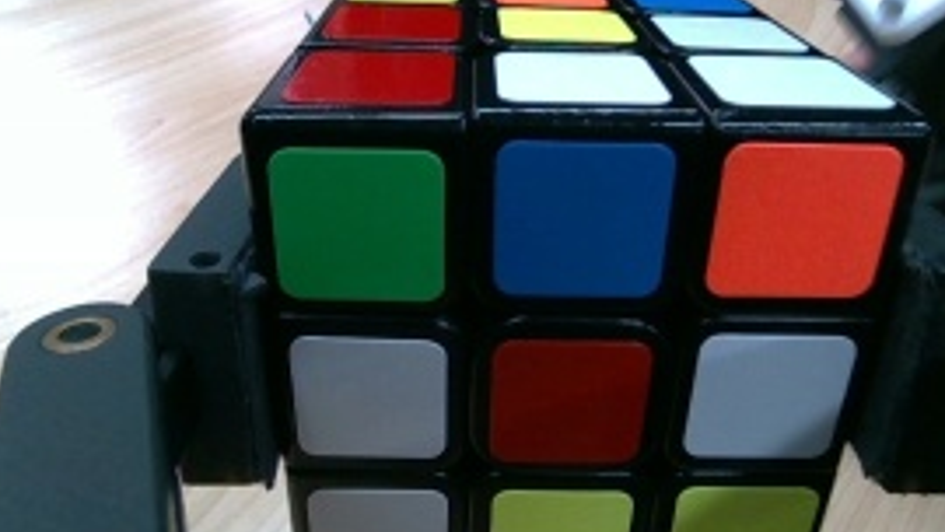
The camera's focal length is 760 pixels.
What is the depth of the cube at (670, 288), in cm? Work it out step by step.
Physical size: about 6.0 cm
Edges: (267, 278), (890, 294)
Size in the image = sqrt((890 - 267)^2 + (294 - 278)^2) = 623 px
Depth = focal length * physical size / size in the image = 760 * 6.0 / 623 = 7.3 cm
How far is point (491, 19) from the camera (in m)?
0.093
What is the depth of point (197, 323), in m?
0.073
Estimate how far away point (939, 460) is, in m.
0.077
